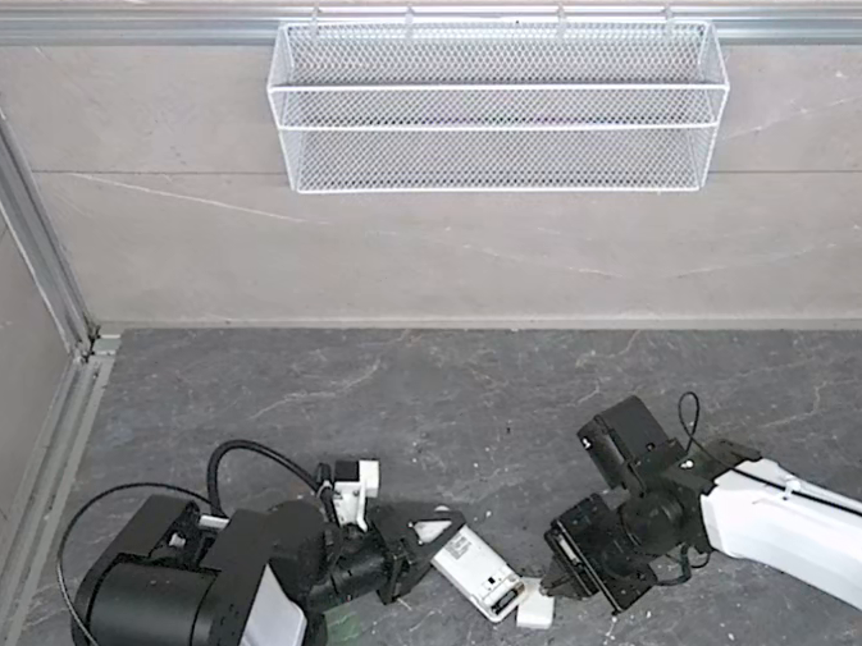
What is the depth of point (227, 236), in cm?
115.5
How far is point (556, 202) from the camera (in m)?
1.116
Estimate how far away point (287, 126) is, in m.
0.893
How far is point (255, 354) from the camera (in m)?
1.203
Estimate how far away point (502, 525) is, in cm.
104.5
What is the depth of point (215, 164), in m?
1.071
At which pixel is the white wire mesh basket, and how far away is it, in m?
(343, 122), 0.955 m
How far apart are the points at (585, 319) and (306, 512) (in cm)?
55.2
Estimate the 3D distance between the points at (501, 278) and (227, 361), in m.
0.368
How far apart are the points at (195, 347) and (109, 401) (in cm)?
12.8
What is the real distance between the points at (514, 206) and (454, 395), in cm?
24.2
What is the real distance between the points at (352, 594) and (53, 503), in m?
0.419
